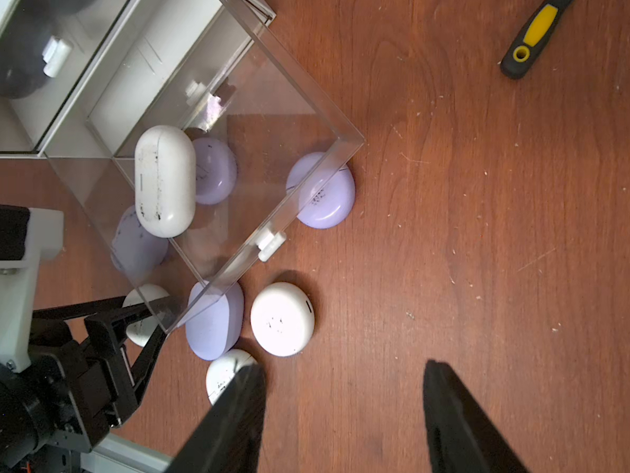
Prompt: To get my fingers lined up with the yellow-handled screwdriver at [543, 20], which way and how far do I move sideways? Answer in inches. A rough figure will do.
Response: 4 in to the right or so.

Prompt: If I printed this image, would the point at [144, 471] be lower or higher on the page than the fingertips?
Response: The point at [144, 471] is lower in the image.

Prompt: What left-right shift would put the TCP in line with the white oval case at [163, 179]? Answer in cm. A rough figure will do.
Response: 11 cm to the left.

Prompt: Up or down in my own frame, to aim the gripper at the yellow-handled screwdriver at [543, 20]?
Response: It's up.

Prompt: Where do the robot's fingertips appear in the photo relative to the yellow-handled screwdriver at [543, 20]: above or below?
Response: In the photo, the robot's fingertips are below the yellow-handled screwdriver at [543, 20].

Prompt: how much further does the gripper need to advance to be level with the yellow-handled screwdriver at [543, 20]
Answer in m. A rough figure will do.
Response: Still 0.15 m.

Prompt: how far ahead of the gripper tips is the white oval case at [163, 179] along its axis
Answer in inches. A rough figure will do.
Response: Approx. 5 in.

